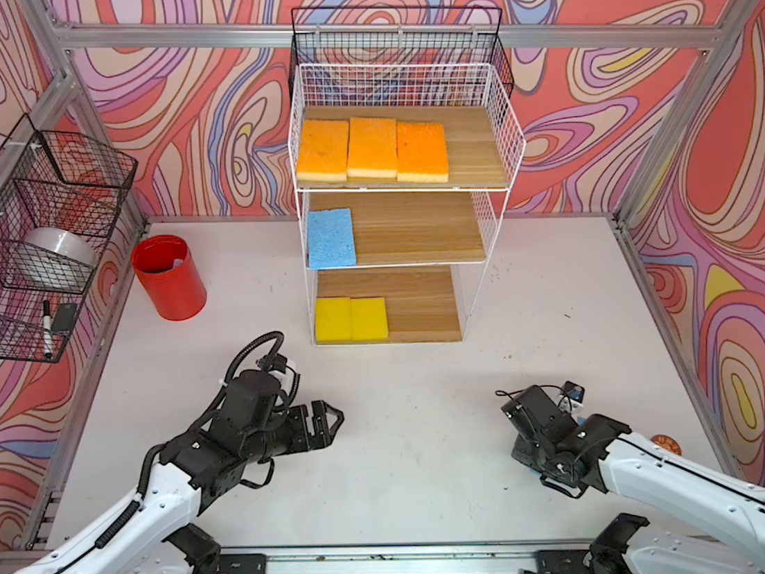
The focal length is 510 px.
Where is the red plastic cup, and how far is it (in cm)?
(177, 292), 103.2 cm
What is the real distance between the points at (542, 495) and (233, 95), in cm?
93.5
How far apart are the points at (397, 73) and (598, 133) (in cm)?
47.3
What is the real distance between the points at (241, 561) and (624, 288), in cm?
93.1
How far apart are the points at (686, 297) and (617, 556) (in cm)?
61.7
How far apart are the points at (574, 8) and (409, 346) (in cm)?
69.6
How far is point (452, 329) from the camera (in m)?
1.027
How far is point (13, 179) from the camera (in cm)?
76.0
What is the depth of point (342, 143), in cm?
72.6
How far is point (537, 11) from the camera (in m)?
0.927
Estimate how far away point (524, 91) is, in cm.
104.6
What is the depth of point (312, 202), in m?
0.917
